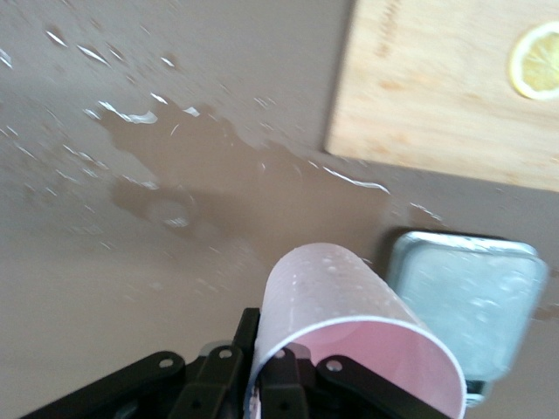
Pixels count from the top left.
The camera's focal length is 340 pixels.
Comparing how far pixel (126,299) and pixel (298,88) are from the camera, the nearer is pixel (298,88).
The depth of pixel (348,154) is 29.8 centimeters.
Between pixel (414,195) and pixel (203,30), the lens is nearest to pixel (203,30).
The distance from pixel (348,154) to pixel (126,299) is 26.0 centimeters.
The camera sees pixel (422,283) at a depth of 31.5 centimeters.
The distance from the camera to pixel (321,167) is 31.4 centimeters.
